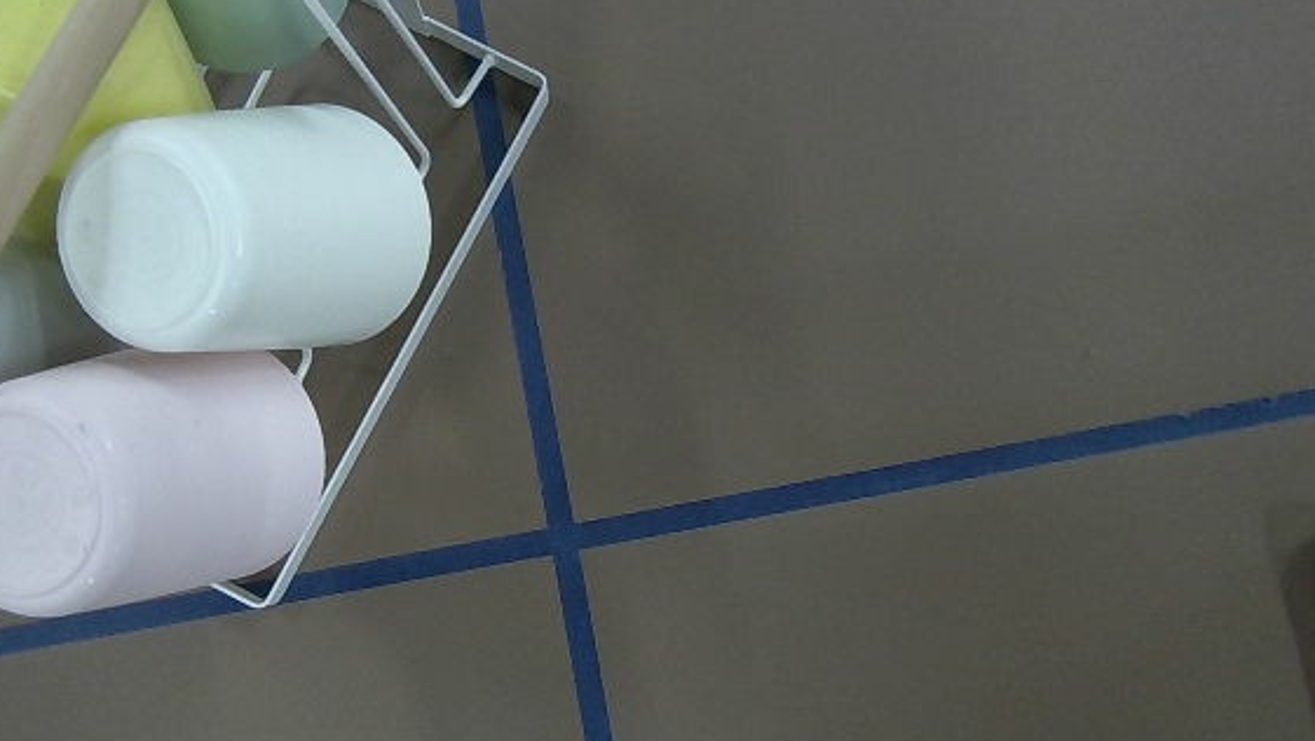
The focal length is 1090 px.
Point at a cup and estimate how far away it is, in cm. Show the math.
Pixel: (120, 479)
Edges: (100, 359), (155, 594)
Size in pixels = sqrt((155 - 100)^2 + (594 - 359)^2) = 241 px
Real size: about 6.1 cm
Depth = focal length * real size / size in pixels = 1090 * 6.1 / 241 = 27.6 cm
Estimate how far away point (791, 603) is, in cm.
40.0
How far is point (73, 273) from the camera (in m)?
0.274
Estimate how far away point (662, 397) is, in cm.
41.3
